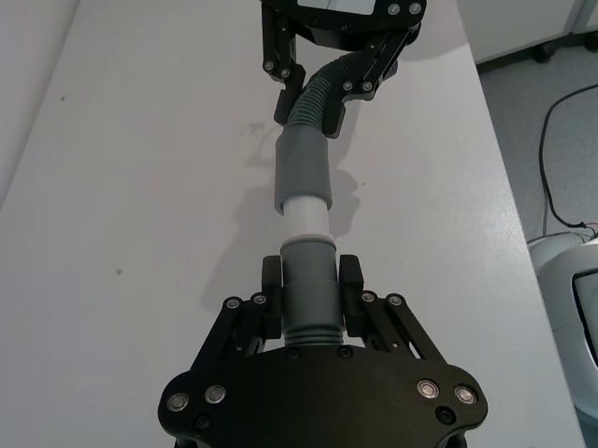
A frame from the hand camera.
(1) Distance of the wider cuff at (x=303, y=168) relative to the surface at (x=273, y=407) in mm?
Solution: ~112 mm
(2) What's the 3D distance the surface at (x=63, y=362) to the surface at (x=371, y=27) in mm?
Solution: ~347 mm
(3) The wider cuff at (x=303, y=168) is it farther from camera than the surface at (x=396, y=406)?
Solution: Yes
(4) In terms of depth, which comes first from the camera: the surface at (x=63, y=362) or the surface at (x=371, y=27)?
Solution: The surface at (x=371, y=27)
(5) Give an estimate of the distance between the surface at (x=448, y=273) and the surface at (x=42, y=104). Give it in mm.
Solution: ~588 mm
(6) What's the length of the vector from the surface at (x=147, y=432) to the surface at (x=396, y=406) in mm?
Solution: ~249 mm
